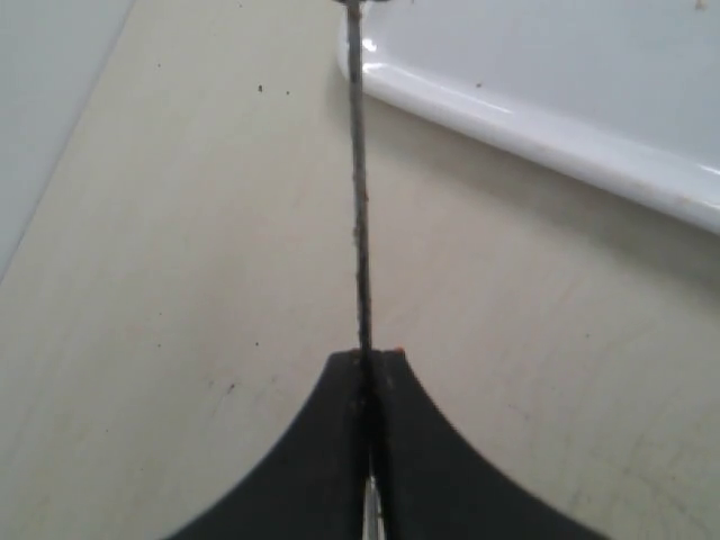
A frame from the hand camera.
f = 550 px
Prompt: What's the distance from my viewpoint to the point at (x=178, y=258)?
Response: approx. 11in

Prompt: Is the point at (x=683, y=62) nearer to the point the photo was taken from than the point at (x=441, y=84)? Yes or no?
Response: yes

Prompt: The point at (x=401, y=347) vs the point at (x=660, y=376): is the first one farther from the camera? Yes or no?
Response: yes

Prompt: Given 20in, is the point at (x=529, y=374) nearer the camera than that? Yes or no?
Response: yes

Prompt: Kindly provide the distance between the point at (x=401, y=347) and the point at (x=683, y=62).
Response: approx. 5in

Prompt: What's the depth of the point at (x=590, y=484) in this frame?
Response: approx. 6in

Prompt: Can you measure the point at (x=178, y=258) to the point at (x=660, y=376)?
Response: approx. 8in

